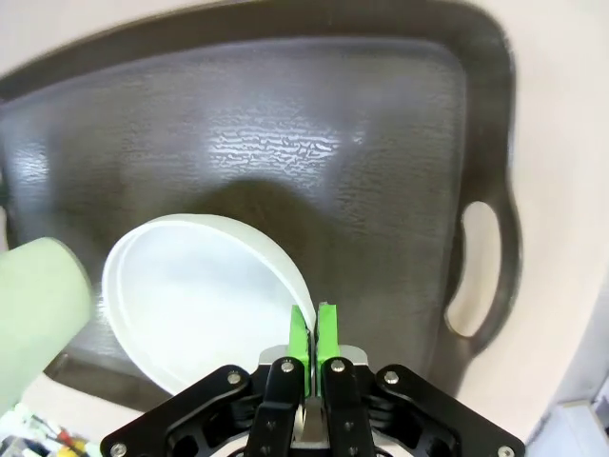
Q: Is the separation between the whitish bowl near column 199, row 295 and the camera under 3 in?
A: No.
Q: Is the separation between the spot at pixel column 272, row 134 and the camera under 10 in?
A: Yes.
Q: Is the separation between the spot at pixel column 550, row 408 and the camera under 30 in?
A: No.
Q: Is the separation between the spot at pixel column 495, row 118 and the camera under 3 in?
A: No.
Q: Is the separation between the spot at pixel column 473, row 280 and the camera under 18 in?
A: Yes.
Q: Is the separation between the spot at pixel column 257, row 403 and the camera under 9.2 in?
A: Yes.
